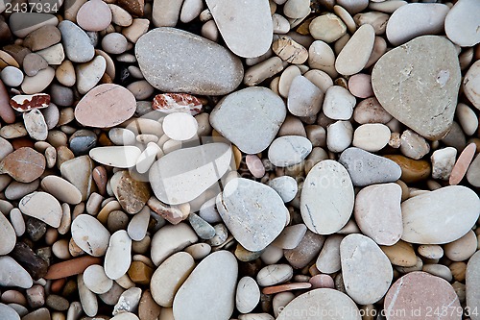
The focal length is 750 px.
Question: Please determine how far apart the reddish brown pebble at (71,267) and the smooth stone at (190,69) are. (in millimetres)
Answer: Best guess: 173mm.

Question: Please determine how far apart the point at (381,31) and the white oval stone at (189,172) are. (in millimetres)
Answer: Best guess: 187mm.

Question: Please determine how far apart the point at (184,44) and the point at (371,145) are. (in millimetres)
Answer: Best guess: 161mm.

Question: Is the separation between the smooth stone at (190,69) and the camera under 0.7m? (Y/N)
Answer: Y

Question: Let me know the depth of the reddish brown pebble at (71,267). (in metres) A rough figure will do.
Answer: Approximately 0.56m.

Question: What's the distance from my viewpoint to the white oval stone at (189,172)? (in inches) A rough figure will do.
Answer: Looks like 22in.

